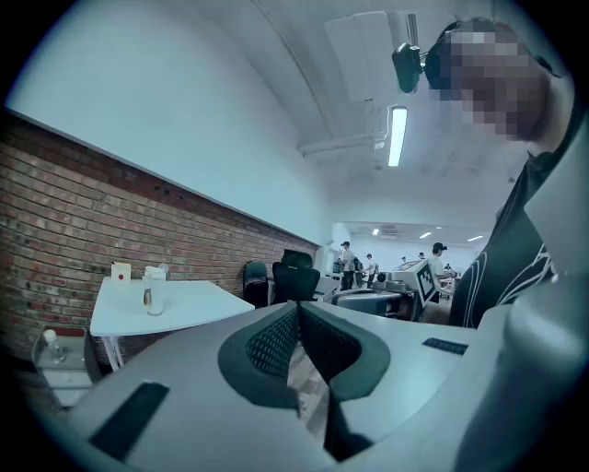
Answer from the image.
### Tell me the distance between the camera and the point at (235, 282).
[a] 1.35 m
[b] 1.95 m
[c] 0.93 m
a

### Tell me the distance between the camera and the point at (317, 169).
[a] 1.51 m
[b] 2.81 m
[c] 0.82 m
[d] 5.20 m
b

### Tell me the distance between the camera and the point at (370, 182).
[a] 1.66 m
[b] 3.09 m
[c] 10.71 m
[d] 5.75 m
b

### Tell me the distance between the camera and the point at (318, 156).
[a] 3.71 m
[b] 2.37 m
b

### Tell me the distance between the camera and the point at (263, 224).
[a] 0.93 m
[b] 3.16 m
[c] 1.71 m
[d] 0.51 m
c

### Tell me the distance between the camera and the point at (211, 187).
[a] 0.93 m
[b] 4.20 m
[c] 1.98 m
a

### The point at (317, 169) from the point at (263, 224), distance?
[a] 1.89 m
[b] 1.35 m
a

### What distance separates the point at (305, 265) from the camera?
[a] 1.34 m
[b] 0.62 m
a

